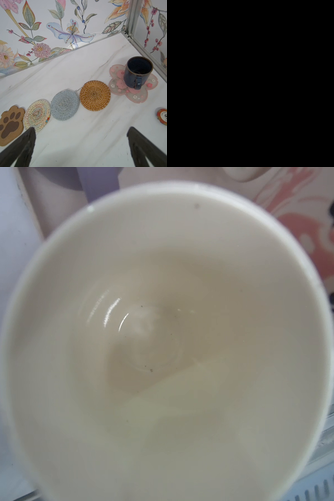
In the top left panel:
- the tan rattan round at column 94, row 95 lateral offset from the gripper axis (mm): right: 53
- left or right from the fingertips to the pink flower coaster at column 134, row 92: right
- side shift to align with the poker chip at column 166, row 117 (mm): right: 225
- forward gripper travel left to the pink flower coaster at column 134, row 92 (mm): 186
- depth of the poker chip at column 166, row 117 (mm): 243
